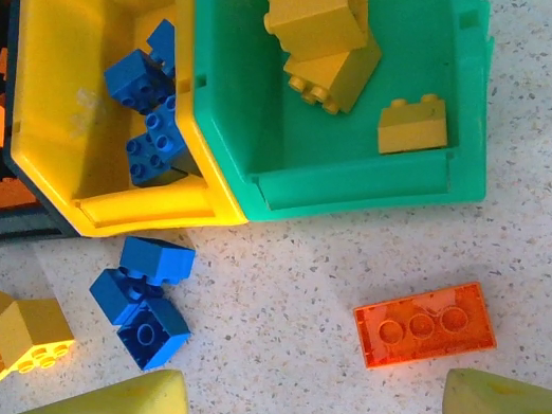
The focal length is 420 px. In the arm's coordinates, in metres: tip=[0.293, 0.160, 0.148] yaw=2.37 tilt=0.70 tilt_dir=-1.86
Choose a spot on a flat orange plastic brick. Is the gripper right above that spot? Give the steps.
Flat orange plastic brick: pixel (425, 324)
Going straight down, the gripper lands at: (404, 339)
Gap right in the image: about 0.011 m
Gap up in the image: about 0.008 m
Image right, in the arm's axes = (cos(yaw), sin(yaw)) = (cos(2.37), sin(2.37)) = (-0.717, 0.697)
Image up, in the arm's axes = (-sin(yaw), cos(yaw)) = (-0.697, -0.717)
Move = gap right * image right + gap up * image up = 0.011 * (-0.717, 0.697) + 0.008 * (-0.697, -0.717) = (-0.013, 0.002) m
Goal = tip + move = (0.293, 0.160) + (-0.013, 0.002) = (0.280, 0.162) m
Distance to move = sqrt((-0.013)^2 + 0.002^2) = 0.013 m
Lined up (within 0.02 m)? 0.013 < 0.02, so yes
